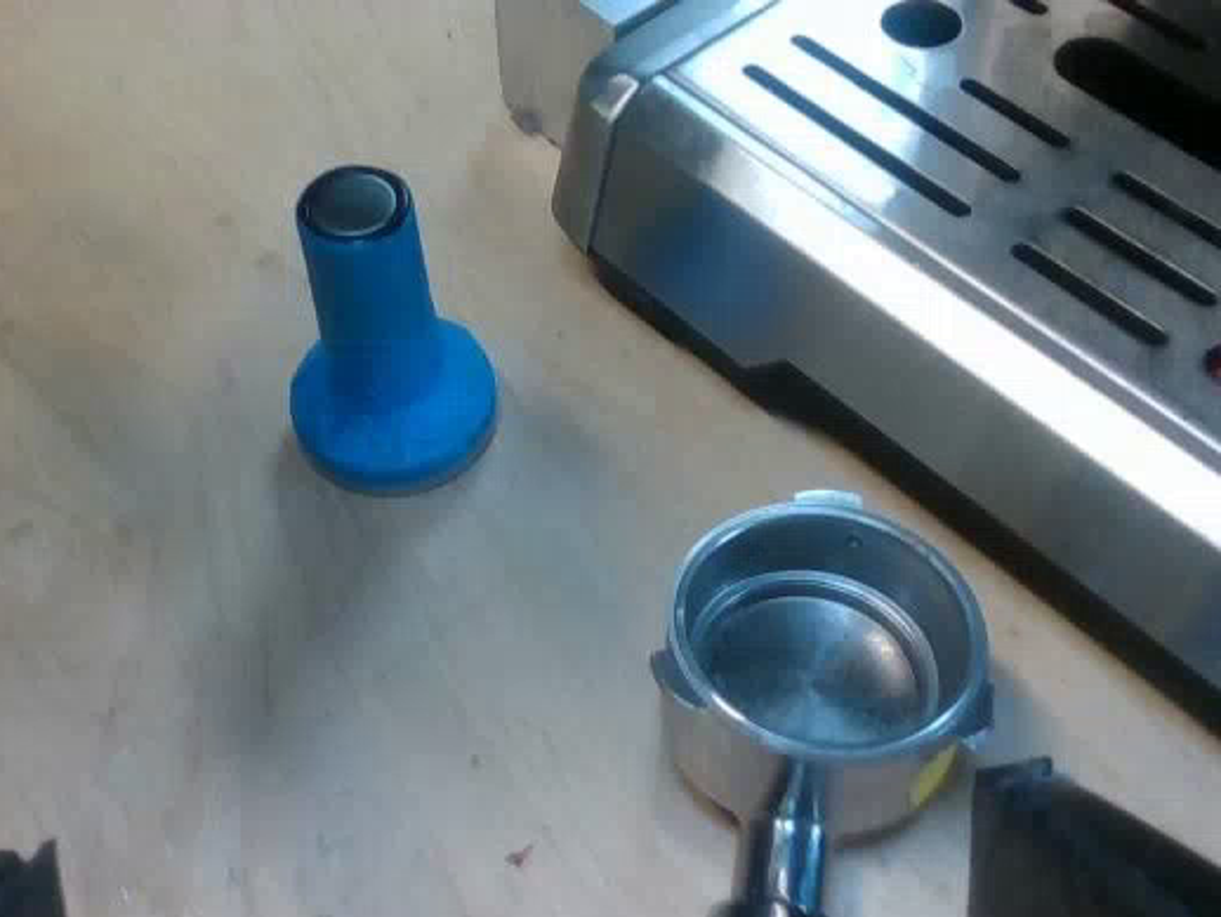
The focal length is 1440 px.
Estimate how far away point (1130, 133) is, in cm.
31.4
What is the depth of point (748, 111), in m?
0.326
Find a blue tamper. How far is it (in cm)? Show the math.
Position in the image: (390, 399)
Edge pixels: (393, 175), (393, 491)
Size in the image = 491 − 175 = 316 px
Physical size ≈ 7.4 cm
Depth = focal length × physical size / size in the image = 1440 × 7.4 / 316 = 33.7 cm
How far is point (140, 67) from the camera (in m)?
0.447
